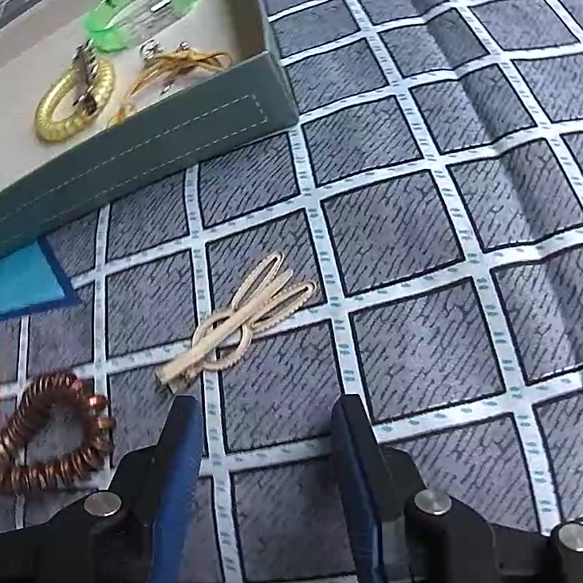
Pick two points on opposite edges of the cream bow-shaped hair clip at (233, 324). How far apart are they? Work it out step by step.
True size ≈ 5.4 cm
Edge pixels: (163, 385), (292, 273)
Size in pixels = √((292 - 163)² + (385 - 273)²) = 171 px
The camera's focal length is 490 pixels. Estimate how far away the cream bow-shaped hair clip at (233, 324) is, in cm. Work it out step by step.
Depth = focal length × true size / size in pixels = 490 × 5.4 / 171 = 15.5 cm
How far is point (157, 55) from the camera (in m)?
0.207
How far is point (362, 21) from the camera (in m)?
0.191
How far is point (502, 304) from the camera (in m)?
0.124
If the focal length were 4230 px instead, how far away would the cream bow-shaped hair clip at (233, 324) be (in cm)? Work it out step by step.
Depth = focal length × true size / size in pixels = 4230 × 5.4 / 171 = 133.6 cm
